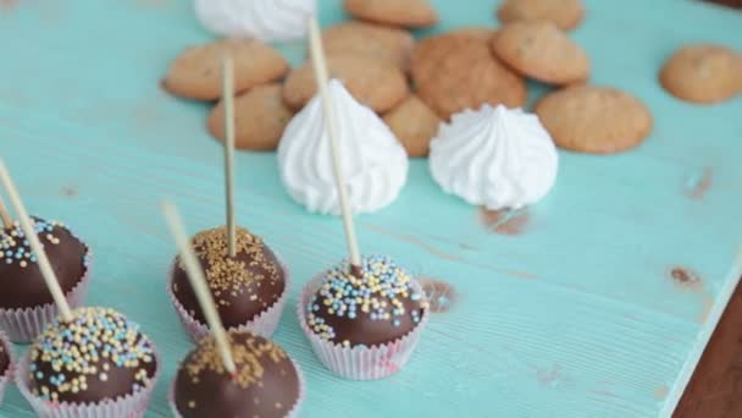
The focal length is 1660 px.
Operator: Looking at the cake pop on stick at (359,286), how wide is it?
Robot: The width of the cake pop on stick at (359,286) is 1.5 inches.
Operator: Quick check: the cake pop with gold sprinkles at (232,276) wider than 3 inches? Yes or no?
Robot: No
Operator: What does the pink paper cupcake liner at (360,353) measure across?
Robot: The physical width of the pink paper cupcake liner at (360,353) comes out to 1.6 inches.
